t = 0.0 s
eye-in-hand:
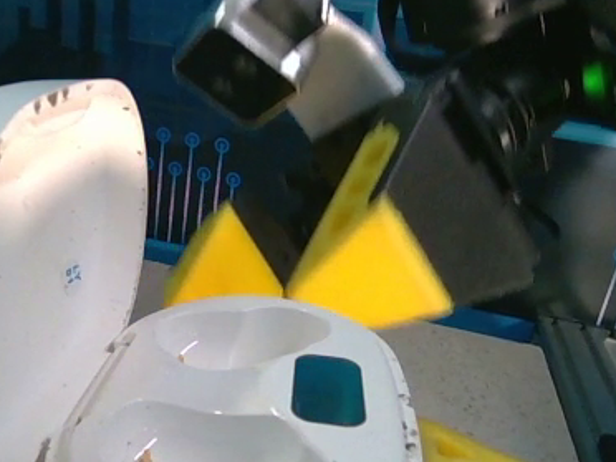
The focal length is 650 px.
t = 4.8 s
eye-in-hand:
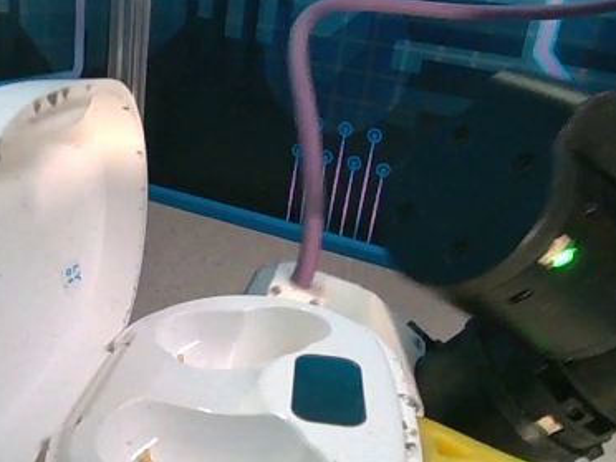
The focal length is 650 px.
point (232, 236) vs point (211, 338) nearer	point (211, 338)
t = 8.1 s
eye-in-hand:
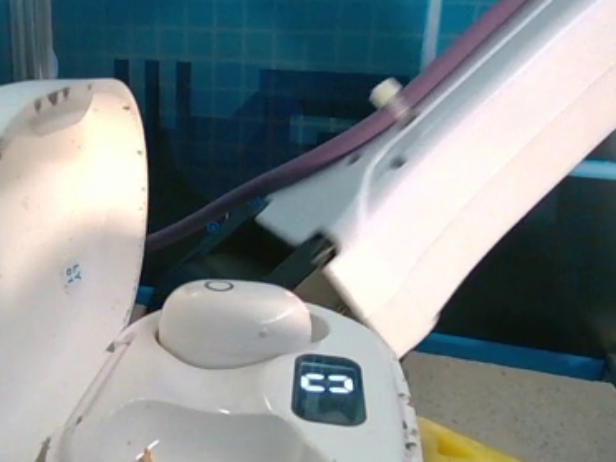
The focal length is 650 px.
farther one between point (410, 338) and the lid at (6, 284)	point (410, 338)
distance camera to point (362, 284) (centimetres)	19.7
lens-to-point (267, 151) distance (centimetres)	79.1
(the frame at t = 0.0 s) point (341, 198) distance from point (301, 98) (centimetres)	7.2
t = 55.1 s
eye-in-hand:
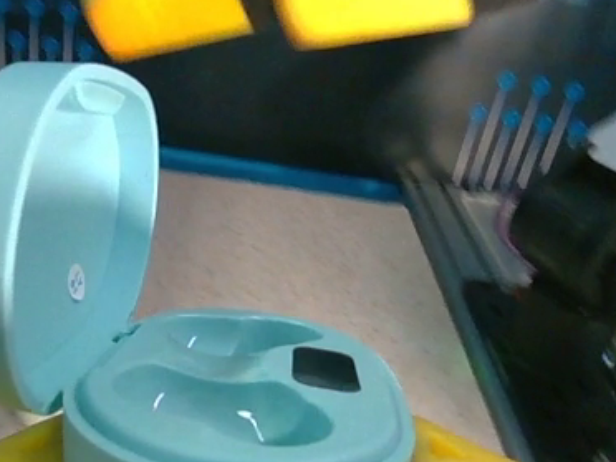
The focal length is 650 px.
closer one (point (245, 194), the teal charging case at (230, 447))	teal charging case at (230, 447)
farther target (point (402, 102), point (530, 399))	point (402, 102)
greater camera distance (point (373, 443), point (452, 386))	point (452, 386)
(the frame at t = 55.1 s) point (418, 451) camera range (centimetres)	7.6
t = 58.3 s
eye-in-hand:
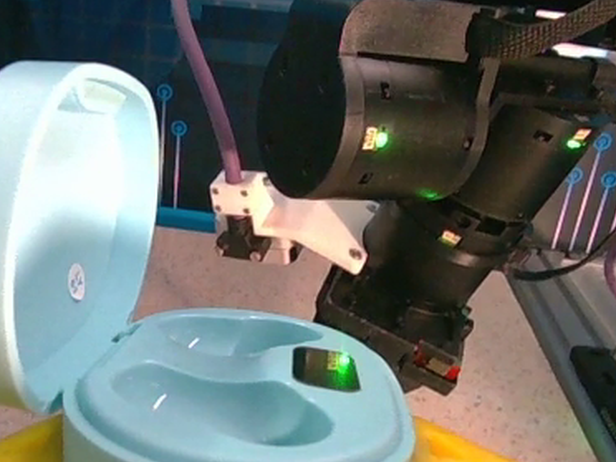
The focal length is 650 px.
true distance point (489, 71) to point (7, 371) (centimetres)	19.5
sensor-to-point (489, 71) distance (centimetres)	21.9
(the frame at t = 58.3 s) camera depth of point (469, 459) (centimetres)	7.7
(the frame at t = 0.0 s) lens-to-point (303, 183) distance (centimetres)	27.6
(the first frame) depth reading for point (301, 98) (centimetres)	24.6
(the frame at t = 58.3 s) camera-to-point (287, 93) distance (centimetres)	22.0
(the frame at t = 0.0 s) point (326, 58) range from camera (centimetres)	23.7
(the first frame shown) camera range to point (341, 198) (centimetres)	18.7
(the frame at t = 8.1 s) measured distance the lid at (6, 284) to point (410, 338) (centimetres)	15.8
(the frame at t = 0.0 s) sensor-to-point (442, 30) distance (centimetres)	26.7
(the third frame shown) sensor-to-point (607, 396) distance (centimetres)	67.4
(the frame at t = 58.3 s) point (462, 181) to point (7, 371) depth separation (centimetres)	16.9
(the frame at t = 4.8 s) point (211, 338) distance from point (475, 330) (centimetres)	18.4
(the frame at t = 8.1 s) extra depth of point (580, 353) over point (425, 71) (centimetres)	54.4
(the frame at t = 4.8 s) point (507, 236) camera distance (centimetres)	16.7
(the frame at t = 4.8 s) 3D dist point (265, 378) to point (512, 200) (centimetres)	11.3
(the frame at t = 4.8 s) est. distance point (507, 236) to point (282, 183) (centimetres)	68.6
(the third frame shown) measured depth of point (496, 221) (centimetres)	22.0
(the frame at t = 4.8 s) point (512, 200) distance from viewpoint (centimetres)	17.1
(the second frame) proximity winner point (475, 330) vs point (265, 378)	point (265, 378)
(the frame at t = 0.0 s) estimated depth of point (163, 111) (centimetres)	74.4
